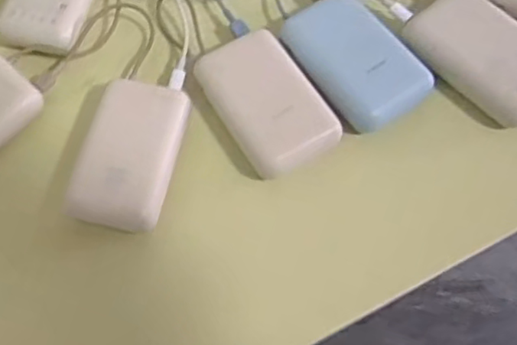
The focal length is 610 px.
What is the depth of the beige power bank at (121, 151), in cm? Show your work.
Edges: (177, 68), (128, 232)
True size ≈ 11.4 cm
Apparent size = √((177 - 128)² + (232 - 68)²) = 171 px
Depth = focal length · true size / apparent size = 610 · 11.4 / 171 = 40.7 cm
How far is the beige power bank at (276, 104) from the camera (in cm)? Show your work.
Edges: (226, 43), (308, 163)
True size ≈ 10.0 cm
Apparent size = √((308 - 226)² + (163 - 43)²) = 145 px
Depth = focal length · true size / apparent size = 610 · 10.0 / 145 = 42.1 cm
